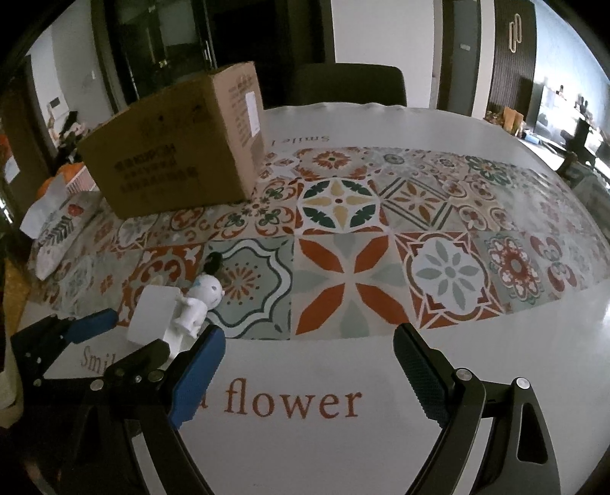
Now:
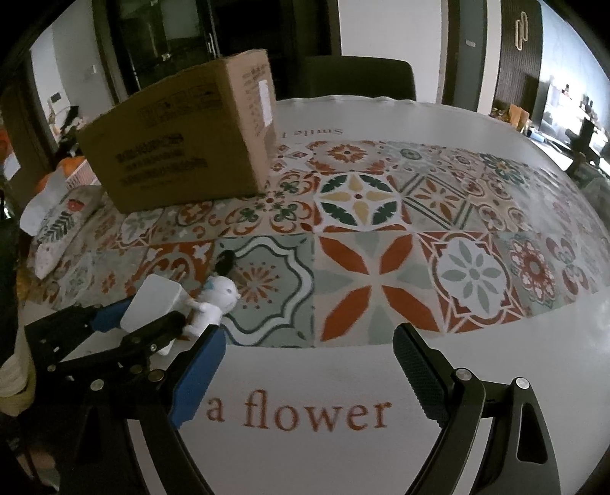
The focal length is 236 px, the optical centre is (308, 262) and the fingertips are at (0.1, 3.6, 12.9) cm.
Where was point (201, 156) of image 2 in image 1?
[192, 165]
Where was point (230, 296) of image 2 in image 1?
[215, 292]
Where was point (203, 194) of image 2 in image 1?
[194, 201]
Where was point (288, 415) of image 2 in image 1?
[265, 402]
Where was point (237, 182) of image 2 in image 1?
[225, 190]
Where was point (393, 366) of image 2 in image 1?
[365, 358]
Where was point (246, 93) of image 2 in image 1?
[232, 106]
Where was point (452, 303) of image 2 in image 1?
[426, 300]
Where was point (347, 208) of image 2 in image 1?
[328, 212]
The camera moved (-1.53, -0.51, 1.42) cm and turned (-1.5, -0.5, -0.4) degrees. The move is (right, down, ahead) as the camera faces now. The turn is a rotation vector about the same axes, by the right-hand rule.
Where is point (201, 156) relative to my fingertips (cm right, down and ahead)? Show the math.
Same point in image 1: (192, 165)
Lens distortion: too large to triangulate
Depth ~ 19.6 cm
Right of the camera ~ -10.5 cm
Down from the camera ~ -10.4 cm
From the fingertips = (right, down, depth) - fingertips = (-10.5, -10.4, 19.6) - (0.1, 3.6, 12.9) = (-10.6, -14.0, 6.7) cm
If I closed now, would that point be between the fingertips? no
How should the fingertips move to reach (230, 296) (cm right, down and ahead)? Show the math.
Same point in image 1: (215, 292)
Lens distortion: too large to triangulate
Depth ~ 15.2 cm
Right of the camera ~ -5.3 cm
Down from the camera ~ 2.3 cm
From the fingertips = (right, down, depth) - fingertips = (-5.3, 2.3, 15.2) - (0.1, 3.6, 12.9) = (-5.4, -1.3, 2.3) cm
If I closed now, would that point be between the fingertips? no
